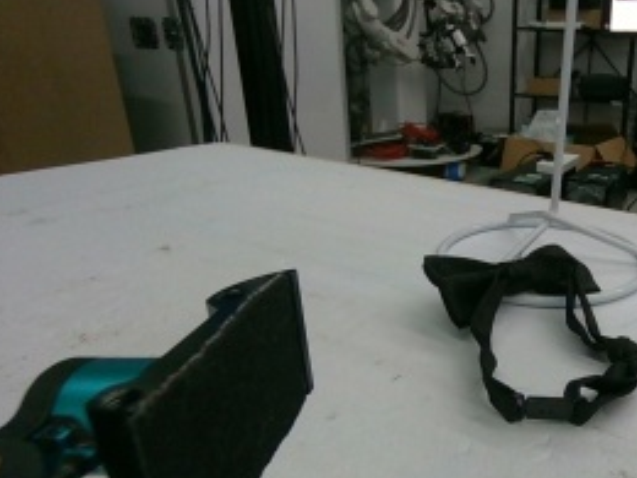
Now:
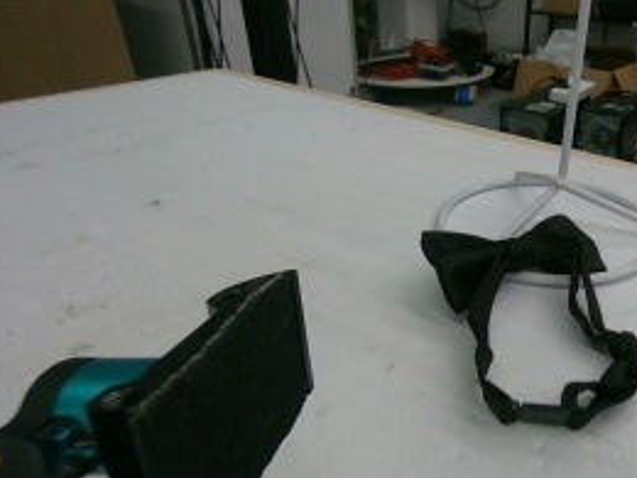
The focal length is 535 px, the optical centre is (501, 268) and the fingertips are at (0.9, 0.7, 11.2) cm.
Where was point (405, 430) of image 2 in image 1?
[413, 429]
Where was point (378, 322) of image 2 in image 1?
[383, 340]
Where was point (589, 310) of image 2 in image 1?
[586, 321]
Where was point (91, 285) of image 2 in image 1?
[104, 317]
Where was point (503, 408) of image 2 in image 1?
[508, 405]
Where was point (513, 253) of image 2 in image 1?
[511, 274]
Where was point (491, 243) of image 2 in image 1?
[490, 266]
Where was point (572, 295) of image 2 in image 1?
[569, 310]
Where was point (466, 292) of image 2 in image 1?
[468, 309]
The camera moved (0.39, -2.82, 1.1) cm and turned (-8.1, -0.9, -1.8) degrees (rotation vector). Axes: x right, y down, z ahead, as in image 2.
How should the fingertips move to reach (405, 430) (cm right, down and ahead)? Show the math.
Same point in image 1: (413, 429)
Lens distortion: small
Corrected for the turn = (413, 429) rotated by (8.1, 0.9, 1.8) degrees = (421, 347)
Disparity in y = 347 − 430 = -83 px
Pixels from centre = 347 − 268 = 79 px
Depth = (focal length × move down − pixels from centre × move ahead) / disparity = (535 × (-2.82) − 79 × 1.1) / (-83) = (-1508.7 − 86.9) / (-83) = -1595.6 / (-83) = 19.2 cm
Right of the camera = (x − centre x) × depth / focal length = (405 − 501) × 19.2 / 535 = -3.4 cm
Down from the camera = (y − centre y) × depth / focal length = (430 − 268) × 19.2 / 535 = 5.8 cm
From the fingertips = (right, down, depth) − fingertips = (-3.4, 5.8, 19.2) − (0.9, 0.7, 11.2) = (-4.3, 5.1, 8.0) cm
Between the fingers? no
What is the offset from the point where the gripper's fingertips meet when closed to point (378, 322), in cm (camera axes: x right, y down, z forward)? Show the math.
Same point in image 1: (383, 340)
Lens distortion: small
Corrected for the turn = (383, 340) rotated by (8.1, 0.9, 1.8) degrees = (392, 260)
Disparity in y = 260 − 322 = -62 px
Pixels from centre = 260 − 268 = -8 px
Depth = (focal length × move down − pixels from centre × move ahead) / disparity = (535 × (-2.82) − (-8) × 1.1) / (-62) = (-1508.7 − (-8.8)) / (-62) = -1499.9 / (-62) = 24.2 cm
Right of the camera = (x − centre x) × depth / focal length = (378 − 501) × 24.2 / 535 = -5.6 cm
Down from the camera = (y − centre y) × depth / focal length = (322 − 268) × 24.2 / 535 = 2.4 cm
From the fingertips = (right, down, depth) − fingertips = (-5.6, 2.4, 24.2) − (0.9, 0.7, 11.2) = (-6.5, 1.7, 13.0) cm
Between the fingers? no
